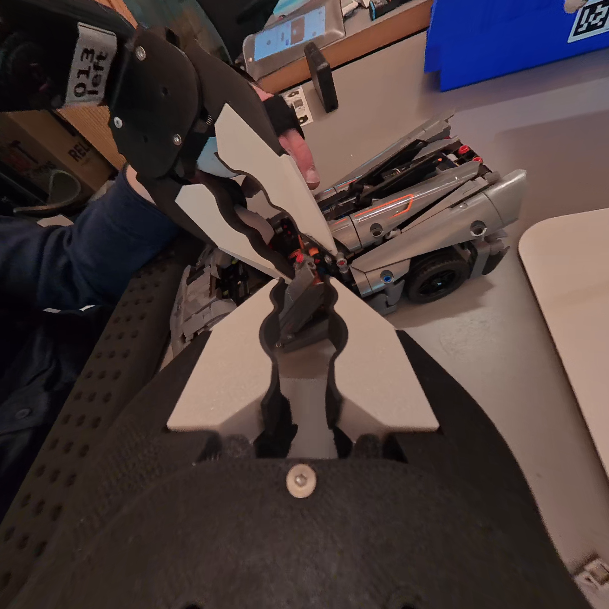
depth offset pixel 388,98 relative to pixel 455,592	328 mm
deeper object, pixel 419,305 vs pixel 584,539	Pixel 419,305
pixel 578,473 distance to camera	127 mm
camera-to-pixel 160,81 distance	140 mm
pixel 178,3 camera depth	2845 mm
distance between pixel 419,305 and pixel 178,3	4527 mm
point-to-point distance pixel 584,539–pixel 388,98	473 mm
